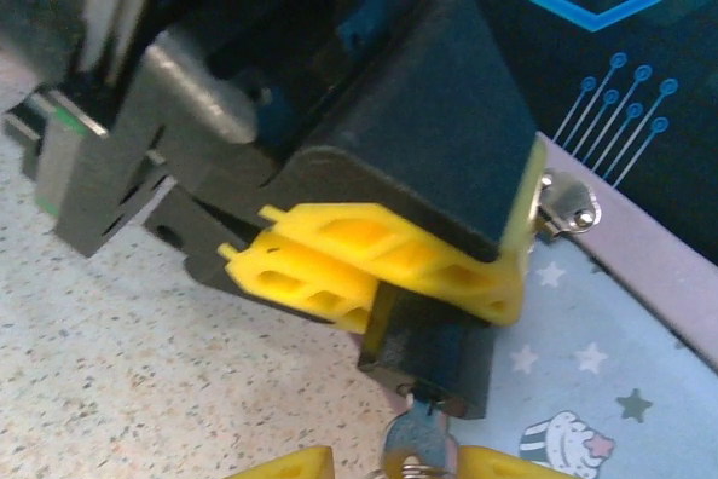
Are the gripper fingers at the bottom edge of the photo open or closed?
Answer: Open, with a gap between them
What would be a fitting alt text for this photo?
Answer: A robot gripper with yellow fingers holds a dark block with a key in its lower end.
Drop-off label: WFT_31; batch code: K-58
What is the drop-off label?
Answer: WFT_31
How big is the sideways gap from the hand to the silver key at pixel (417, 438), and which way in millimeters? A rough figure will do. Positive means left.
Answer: -4
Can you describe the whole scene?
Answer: A black robotic gripper with yellow fingers grips a dark block that has a metal key in its lower end, and two more yellow fingertips show at the bottom edge. Beneath them is a pale speckled surface. On the right are a light blue area with stars and a cupcake, and a dark area with blue circuit-like lines.
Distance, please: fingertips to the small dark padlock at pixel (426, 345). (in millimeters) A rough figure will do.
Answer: 25
